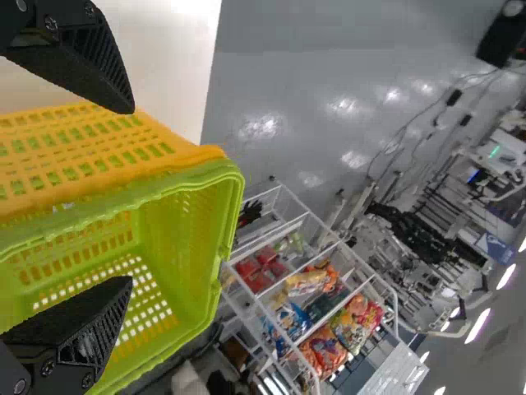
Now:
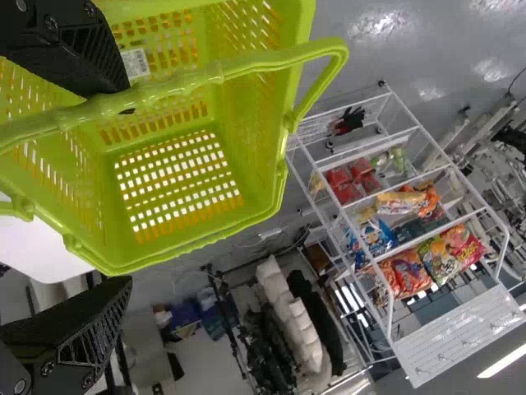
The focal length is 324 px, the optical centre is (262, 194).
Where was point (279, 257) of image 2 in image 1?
[194, 360]
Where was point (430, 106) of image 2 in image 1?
[313, 192]
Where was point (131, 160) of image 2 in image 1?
[53, 296]
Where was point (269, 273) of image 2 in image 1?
[186, 382]
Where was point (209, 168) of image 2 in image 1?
[139, 291]
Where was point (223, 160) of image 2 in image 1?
[152, 281]
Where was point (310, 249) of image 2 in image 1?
[226, 344]
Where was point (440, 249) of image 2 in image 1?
[348, 320]
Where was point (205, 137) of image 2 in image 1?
[132, 261]
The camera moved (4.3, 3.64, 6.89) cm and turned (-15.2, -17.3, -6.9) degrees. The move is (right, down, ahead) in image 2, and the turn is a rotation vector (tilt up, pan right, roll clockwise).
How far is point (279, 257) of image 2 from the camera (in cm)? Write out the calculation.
Same point in image 1: (194, 360)
Lens distortion: small
With the camera's turn undone = (194, 360) rotated by (15.2, 17.3, 6.9) degrees = (282, 257)
Disparity in x = 282 - 279 = 3 px, too small to triangulate
Estimated depth ≈ 409.0 cm
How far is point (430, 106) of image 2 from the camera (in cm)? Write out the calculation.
Same point in image 1: (313, 192)
Lens distortion: small
With the camera's turn undone = (313, 192) rotated by (15.2, 17.3, 6.9) degrees = (432, 112)
Disparity in y = 112 - 106 = 6 px, too small to triangulate
Estimated depth ≈ 253.5 cm
